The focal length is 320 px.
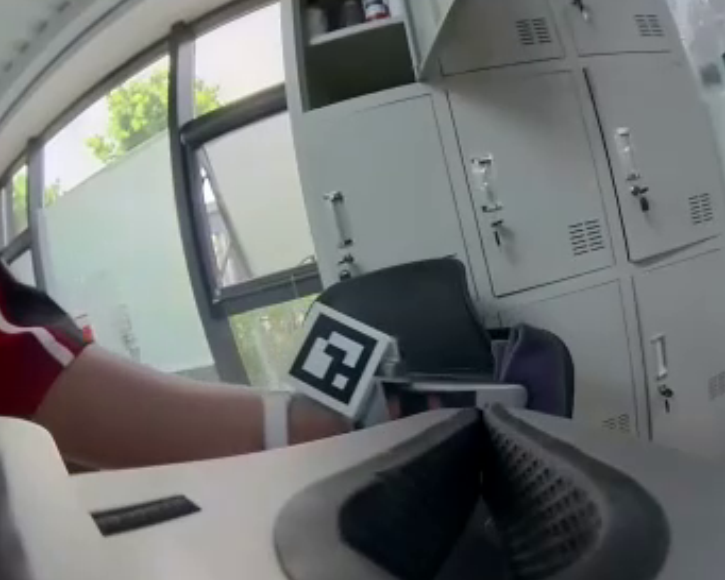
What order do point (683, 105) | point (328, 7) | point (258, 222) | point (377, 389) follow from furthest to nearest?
point (258, 222) → point (328, 7) → point (683, 105) → point (377, 389)

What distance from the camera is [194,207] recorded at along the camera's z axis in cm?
162.7

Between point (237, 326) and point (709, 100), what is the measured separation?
6.690 ft

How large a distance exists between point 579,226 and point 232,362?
1693 mm

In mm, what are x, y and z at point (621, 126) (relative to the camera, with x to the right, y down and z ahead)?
(507, -336, 456)

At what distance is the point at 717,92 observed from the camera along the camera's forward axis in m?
0.35

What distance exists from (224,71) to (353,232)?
159.3cm

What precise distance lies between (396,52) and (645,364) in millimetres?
979

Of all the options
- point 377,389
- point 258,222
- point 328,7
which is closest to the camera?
point 377,389

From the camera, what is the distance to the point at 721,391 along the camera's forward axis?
0.47m

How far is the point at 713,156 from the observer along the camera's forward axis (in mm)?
393

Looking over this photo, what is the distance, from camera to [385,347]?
0.777 feet

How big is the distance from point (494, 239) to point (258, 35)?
1.77 m

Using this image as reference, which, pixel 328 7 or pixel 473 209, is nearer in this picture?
pixel 473 209

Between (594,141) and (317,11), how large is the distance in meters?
0.76

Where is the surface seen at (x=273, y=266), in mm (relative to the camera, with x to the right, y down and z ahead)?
(-436, -108, 1640)

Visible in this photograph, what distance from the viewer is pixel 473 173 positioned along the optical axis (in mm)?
562

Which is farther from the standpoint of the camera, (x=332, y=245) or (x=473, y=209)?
(x=332, y=245)

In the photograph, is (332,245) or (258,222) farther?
(258,222)

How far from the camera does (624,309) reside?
0.52m

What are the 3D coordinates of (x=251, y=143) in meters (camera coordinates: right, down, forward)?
(-0.579, -0.698, 1.563)

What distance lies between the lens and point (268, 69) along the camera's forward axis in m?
1.50

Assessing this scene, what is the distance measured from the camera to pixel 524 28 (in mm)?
483
